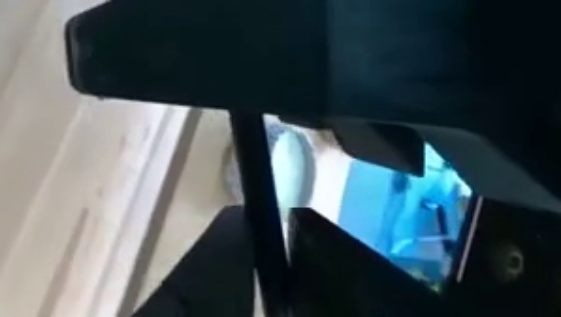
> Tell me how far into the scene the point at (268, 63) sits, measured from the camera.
9.0 centimeters
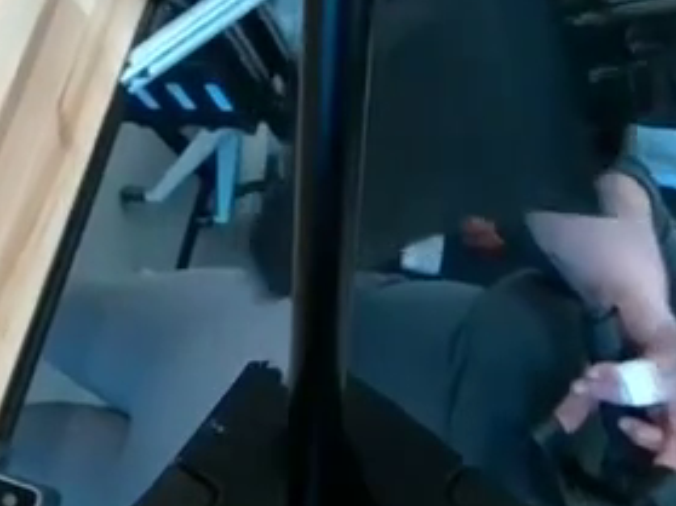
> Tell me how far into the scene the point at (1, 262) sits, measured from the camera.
48.6 centimeters
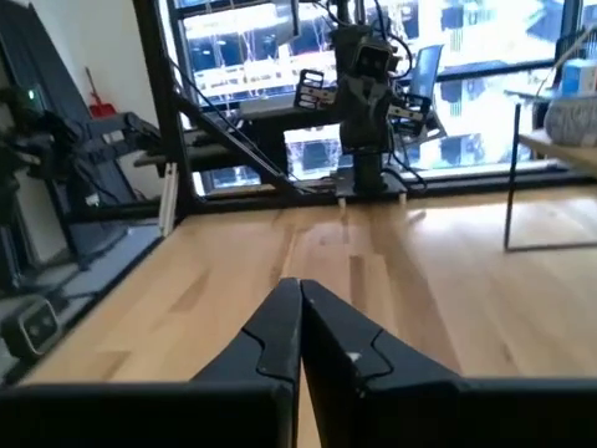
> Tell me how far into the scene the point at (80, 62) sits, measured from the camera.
346.8 centimeters
